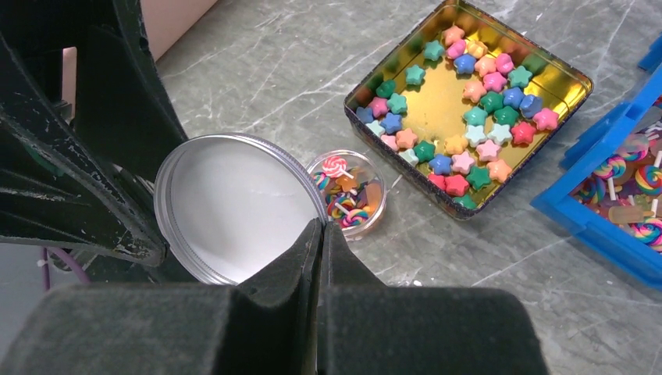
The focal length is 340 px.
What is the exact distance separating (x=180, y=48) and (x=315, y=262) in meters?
0.494

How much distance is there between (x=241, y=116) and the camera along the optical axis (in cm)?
43.3

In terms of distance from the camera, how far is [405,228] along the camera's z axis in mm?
357

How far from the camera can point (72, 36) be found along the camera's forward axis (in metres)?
0.145

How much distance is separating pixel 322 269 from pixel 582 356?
0.327 meters

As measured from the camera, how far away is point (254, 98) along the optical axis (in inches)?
17.19

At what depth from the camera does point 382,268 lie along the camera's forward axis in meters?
0.351

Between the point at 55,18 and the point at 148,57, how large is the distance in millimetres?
35

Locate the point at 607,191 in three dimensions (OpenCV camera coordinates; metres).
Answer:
(0.235, 0.005, 0.291)

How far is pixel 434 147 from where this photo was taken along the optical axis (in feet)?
1.175

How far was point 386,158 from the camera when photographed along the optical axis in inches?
14.93

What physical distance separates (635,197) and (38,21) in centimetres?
41.4

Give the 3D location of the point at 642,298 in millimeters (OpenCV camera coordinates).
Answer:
(272, 100, 299)

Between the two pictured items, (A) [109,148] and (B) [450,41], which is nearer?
(A) [109,148]

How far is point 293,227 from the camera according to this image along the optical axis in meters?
0.152

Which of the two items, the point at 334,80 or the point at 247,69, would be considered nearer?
the point at 334,80

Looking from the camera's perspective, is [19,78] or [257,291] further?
[19,78]

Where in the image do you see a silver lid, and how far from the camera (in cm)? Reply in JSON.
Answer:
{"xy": [226, 203], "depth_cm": 15.5}
